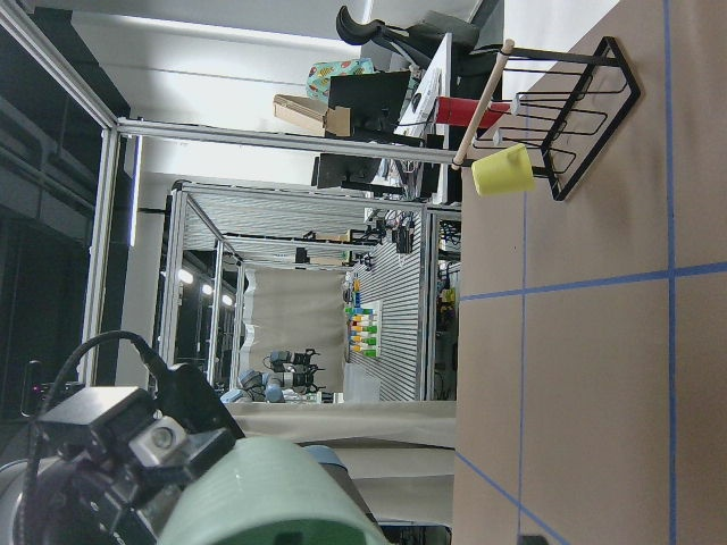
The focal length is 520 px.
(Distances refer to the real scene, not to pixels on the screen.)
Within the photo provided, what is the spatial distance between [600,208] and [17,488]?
29.61 inches

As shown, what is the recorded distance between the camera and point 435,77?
88.50 inches

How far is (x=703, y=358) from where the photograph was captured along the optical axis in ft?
1.83

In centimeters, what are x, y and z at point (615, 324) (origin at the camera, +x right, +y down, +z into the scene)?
(34.4, 7.3, 71.7)

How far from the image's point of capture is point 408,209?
6.881 ft

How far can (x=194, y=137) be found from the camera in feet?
4.65

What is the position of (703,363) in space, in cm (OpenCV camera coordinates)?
(36.3, 10.0, 55.8)

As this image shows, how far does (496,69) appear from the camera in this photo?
0.73 m

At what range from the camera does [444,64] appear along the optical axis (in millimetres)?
2150

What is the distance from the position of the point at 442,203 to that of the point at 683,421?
5.143 ft

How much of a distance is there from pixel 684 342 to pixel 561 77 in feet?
1.71

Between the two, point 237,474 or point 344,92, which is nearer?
point 237,474

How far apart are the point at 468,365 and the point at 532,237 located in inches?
17.38

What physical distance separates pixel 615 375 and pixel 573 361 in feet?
0.37

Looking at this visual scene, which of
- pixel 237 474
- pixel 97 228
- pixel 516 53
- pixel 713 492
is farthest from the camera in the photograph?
pixel 97 228

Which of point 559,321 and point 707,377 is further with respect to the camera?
point 559,321

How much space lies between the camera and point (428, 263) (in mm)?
2096

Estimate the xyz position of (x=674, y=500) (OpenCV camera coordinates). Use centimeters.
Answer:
(35.1, 26.0, 59.0)

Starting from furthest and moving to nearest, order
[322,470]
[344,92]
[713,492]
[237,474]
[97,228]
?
[344,92] > [97,228] > [713,492] > [322,470] > [237,474]

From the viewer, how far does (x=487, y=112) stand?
1.29m

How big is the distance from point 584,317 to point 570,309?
44mm

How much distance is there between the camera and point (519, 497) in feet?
3.23
